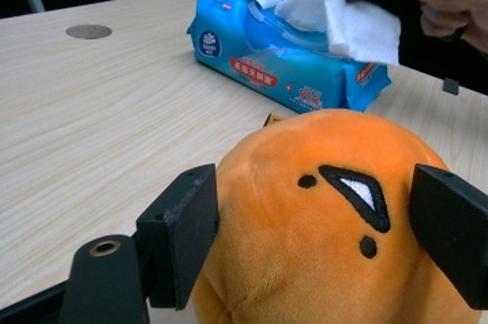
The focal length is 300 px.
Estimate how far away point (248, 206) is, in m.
0.093
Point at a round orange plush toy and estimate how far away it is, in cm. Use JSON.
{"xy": [318, 262], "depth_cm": 8.3}
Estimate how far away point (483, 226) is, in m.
0.067
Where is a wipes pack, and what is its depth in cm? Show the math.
Location: (271, 56)
Endpoints: (267, 94), (299, 30)
Size in pixels = √((299 - 267)² + (94 - 30)²) = 72 px
True size ≈ 7.1 cm
Depth = focal length × true size / size in pixels = 300 × 7.1 / 72 = 29.6 cm
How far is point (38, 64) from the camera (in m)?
0.298
